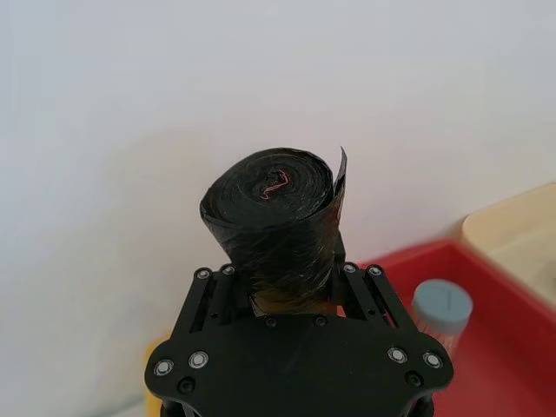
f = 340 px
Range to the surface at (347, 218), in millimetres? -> 347 millimetres.
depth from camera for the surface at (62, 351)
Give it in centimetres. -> 29.2 centimetres.
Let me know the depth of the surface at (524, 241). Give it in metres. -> 0.514 metres.
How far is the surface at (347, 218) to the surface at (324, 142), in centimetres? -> 9.0 centimetres.
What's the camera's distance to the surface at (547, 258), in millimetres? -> 495 millimetres.
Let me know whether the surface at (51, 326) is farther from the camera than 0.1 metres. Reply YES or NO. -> YES.
